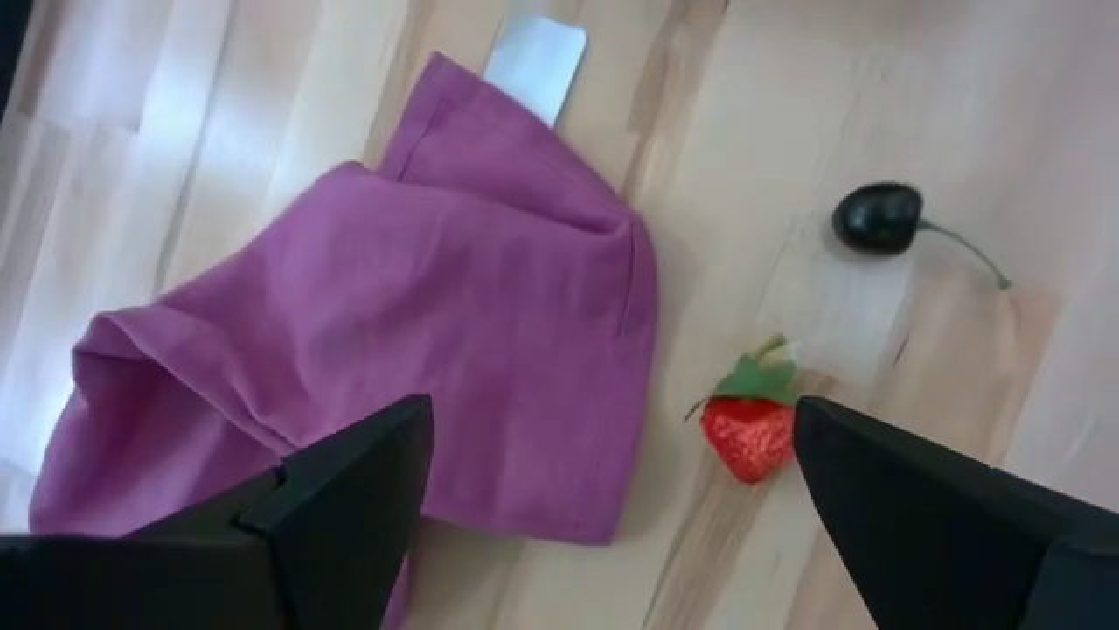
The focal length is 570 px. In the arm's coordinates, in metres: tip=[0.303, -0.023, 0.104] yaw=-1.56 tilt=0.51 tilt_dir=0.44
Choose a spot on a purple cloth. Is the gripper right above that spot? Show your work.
Purple cloth: pixel (444, 279)
Where the gripper would land: (657, 400)
Offset right in the image ~ -0.077 m
Offset up in the image ~ 0.047 m
Image right, in the arm's axes = (cos(yaw), sin(yaw)) = (cos(-1.56), sin(-1.56)) = (0.011, -1.000)
Image up, in the arm's axes = (-sin(yaw), cos(yaw)) = (1.000, 0.011)
Move = offset right * image right + offset up * image up = -0.077 * (0.011, -1.000) + 0.047 * (1.000, 0.011) = (0.046, 0.078) m
New position = tip + move = (0.303, -0.023) + (0.046, 0.078) = (0.349, 0.055) m
Length of the move = sqrt(0.046**2 + 0.078**2) = 0.091 m
Lined up (within 0.02 m)? 0.091 >= 0.02, so no
